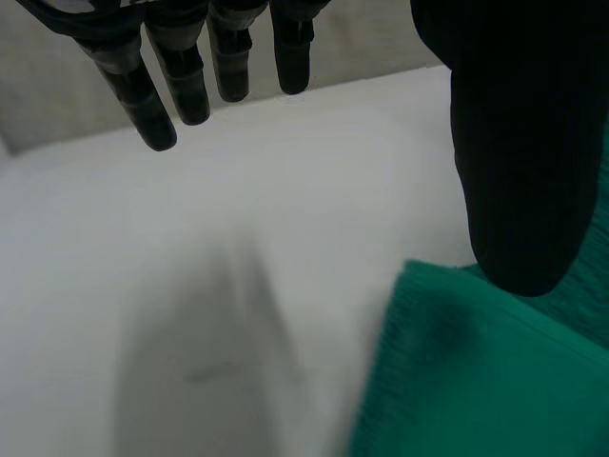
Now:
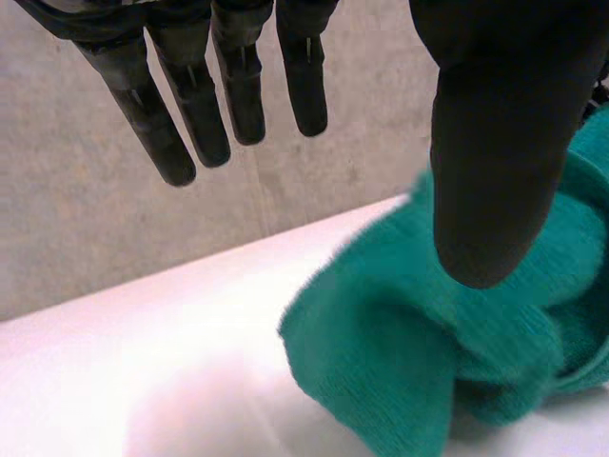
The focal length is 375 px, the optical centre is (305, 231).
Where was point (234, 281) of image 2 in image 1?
[298, 121]
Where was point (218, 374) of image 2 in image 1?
[291, 192]
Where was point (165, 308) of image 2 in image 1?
[234, 138]
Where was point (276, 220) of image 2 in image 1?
[340, 69]
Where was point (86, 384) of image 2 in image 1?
[173, 187]
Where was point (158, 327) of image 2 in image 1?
[230, 151]
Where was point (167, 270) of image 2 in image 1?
[231, 107]
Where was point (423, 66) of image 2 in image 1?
out of view
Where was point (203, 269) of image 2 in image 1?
[266, 109]
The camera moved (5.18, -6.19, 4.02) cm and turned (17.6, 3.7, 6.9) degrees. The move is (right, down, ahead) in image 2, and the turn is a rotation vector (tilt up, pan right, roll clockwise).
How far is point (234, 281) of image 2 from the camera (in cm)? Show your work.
Match in image 1: (298, 121)
Lens distortion: small
Without the rotation = (298, 121) rotated by (-17.6, -3.7, -6.9) degrees = (268, 242)
Disparity in y = 242 − 281 = -39 px
Pixels from centre = 242 − 231 = 11 px
Depth = (focal length × move down − pixels from centre × move ahead) / disparity = (375 × (-6.19) − 11 × 4.02) / (-39) = (-2321.25 − 44.22) / (-39) = -2365.47 / (-39) = 60.7 cm
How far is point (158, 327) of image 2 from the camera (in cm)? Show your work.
Match in image 1: (230, 151)
Lens distortion: small
Without the rotation = (230, 151) rotated by (-17.6, -3.7, -6.9) degrees = (203, 278)
Disparity in y = 278 − 327 = -49 px
Pixels from centre = 278 − 231 = 47 px
Depth = (focal length × move down − pixels from centre × move ahead) / disparity = (375 × (-6.19) − 47 × 4.02) / (-49) = (-2321.25 − 188.94) / (-49) = -2510.19 / (-49) = 51.2 cm
